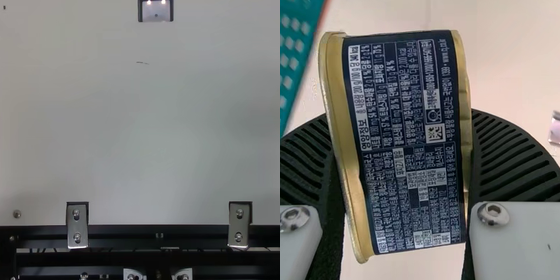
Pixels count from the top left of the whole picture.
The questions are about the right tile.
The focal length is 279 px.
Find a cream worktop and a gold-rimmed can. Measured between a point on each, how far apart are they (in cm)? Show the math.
Cream worktop: pixel (502, 54), depth ≈ 40.8 cm
Gold-rimmed can: pixel (409, 147), depth ≈ 9.7 cm
Gap in the image plane ≈ 14.5 cm
Depth gap = 40.8 - 9.7 = 31.1 cm
Total distance = √(gap in the image plane² + depth gap²) = √(14.5² + 31.1²) = 34.3 cm
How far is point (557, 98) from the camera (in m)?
0.44
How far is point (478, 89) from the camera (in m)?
0.39
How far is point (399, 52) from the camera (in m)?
0.09
